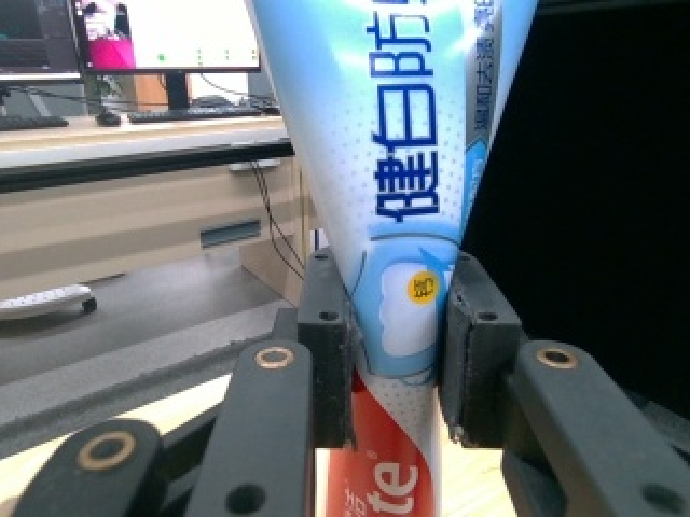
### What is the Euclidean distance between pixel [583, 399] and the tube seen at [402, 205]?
Approx. 0.041 meters.

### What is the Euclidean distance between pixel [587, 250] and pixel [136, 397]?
Approx. 1.338 meters.

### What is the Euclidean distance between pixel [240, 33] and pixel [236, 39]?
Approx. 0.029 meters.

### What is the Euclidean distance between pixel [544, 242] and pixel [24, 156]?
Approx. 1.079 meters.

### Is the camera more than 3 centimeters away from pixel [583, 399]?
Yes.

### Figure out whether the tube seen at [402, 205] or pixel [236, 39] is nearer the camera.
The tube seen at [402, 205].

